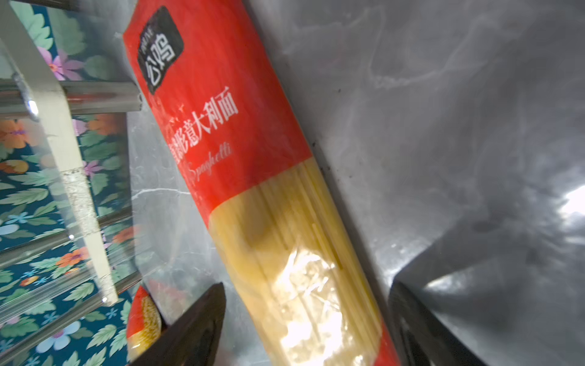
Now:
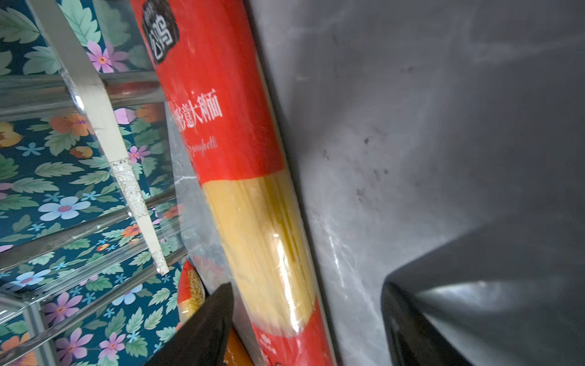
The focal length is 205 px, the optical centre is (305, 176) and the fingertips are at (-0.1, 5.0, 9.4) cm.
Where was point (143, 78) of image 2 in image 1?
[104, 88]
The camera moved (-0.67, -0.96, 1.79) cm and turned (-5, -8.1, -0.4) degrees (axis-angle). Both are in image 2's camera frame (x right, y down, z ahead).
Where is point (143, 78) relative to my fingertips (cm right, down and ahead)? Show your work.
In image 1: (104, 88)
Lens distortion: small
With the camera's turn undone = (104, 88) rotated by (5, 8.1, 0.4) degrees = (149, 77)
Disparity in x = 149 - 143 = 6 px, too small to triangulate
Estimated depth: about 16.8 cm
Right of the camera: about -13.5 cm
Down from the camera: about -7.6 cm
Offset = (right, down, depth) - fingertips = (-13.5, -7.6, 16.8) - (-0.1, 5.0, 9.4) = (-13.4, -12.6, 7.4) cm
Between the fingers? no
